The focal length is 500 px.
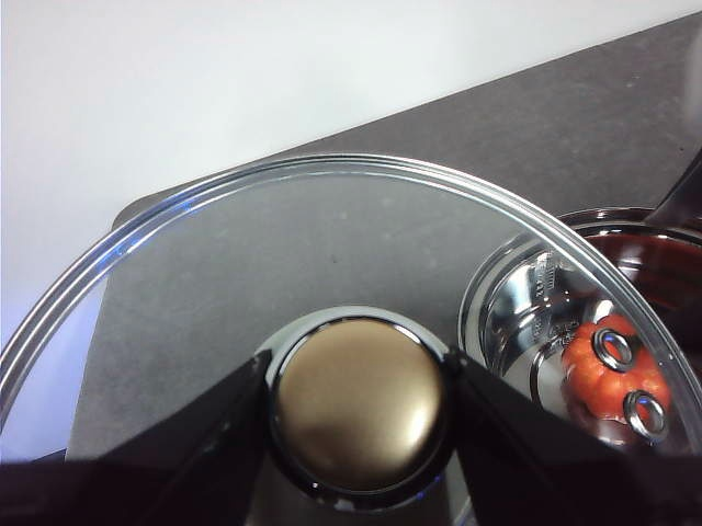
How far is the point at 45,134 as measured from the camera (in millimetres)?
729

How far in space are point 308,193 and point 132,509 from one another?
0.580 meters

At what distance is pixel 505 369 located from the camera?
1.294ft

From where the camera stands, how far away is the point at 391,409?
0.102 meters

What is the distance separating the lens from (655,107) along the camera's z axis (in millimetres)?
696

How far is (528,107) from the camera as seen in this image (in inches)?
30.33

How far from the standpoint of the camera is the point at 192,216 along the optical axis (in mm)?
190

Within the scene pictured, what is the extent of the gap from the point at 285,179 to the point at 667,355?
15.3 cm

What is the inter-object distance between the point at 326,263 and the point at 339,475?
511mm

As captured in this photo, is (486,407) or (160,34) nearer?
(486,407)

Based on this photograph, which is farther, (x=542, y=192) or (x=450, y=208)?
(x=542, y=192)

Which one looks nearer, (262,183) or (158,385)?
(262,183)

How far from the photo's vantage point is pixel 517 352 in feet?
1.312

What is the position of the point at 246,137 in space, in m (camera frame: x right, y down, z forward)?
(-0.181, -0.203, 0.801)

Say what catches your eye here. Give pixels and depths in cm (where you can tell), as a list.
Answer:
- pumpkin (609, 378): 34.0 cm
- glass lid (275, 240)

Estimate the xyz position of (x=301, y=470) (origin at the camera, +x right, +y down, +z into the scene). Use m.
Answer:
(-0.011, 0.041, 0.098)

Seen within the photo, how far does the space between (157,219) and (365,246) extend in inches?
16.68

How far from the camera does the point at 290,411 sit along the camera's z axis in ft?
0.339
